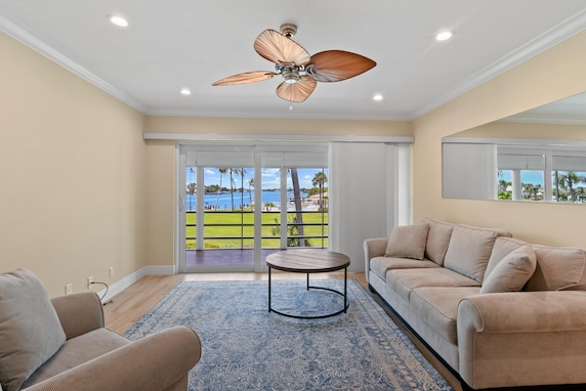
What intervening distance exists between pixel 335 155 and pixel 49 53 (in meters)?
3.48

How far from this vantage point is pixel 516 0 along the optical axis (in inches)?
70.5

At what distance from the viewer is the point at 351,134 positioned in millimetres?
4521

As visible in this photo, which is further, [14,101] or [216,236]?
[216,236]

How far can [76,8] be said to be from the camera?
6.25ft

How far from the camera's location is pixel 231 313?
2.95 metres

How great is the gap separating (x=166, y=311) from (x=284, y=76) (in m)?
2.57

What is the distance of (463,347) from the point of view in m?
1.77

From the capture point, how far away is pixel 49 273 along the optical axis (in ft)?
8.27

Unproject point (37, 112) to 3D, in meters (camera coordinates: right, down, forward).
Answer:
(-2.10, -0.69, 2.35)

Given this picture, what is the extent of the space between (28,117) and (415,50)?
322 centimetres

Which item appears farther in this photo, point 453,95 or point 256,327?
point 453,95

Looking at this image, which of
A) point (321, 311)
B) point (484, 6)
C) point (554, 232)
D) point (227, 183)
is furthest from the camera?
point (227, 183)

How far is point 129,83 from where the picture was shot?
3.25 meters

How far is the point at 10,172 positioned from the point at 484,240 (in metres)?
3.88

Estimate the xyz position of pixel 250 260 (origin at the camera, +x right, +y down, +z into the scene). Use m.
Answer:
(-0.68, 1.04, 4.67)

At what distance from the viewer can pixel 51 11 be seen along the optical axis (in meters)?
1.94

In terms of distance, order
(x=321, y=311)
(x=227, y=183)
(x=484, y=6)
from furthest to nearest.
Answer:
(x=227, y=183) → (x=321, y=311) → (x=484, y=6)

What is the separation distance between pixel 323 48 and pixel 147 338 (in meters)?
2.36

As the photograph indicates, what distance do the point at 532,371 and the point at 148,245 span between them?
14.5ft

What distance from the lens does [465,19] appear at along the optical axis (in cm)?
200

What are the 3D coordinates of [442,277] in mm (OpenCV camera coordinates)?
(1344, 741, 2633)

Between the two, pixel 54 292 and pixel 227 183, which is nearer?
pixel 54 292
